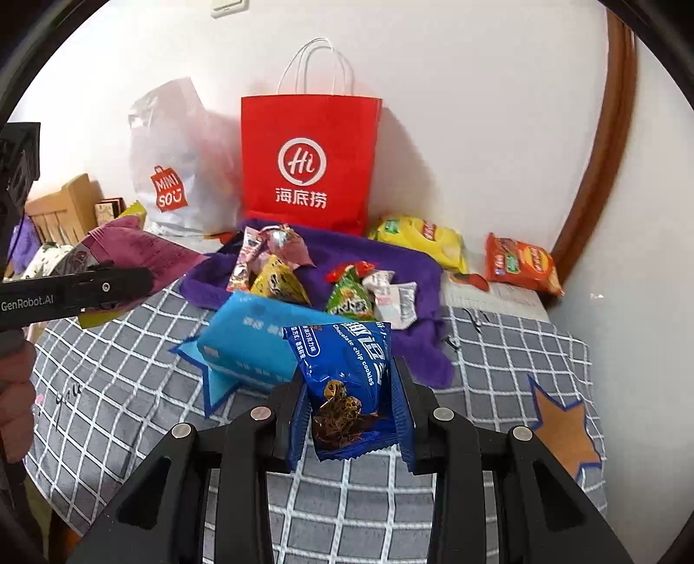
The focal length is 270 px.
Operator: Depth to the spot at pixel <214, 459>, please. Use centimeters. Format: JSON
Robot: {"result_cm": 6.2}
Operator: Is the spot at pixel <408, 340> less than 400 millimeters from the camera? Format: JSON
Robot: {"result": true}
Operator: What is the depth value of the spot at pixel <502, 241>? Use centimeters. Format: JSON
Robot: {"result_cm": 48.3}
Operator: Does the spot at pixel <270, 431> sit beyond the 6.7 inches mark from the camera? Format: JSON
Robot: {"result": false}
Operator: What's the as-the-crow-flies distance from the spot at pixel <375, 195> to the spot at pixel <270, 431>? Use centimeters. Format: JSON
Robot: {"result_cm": 51.3}
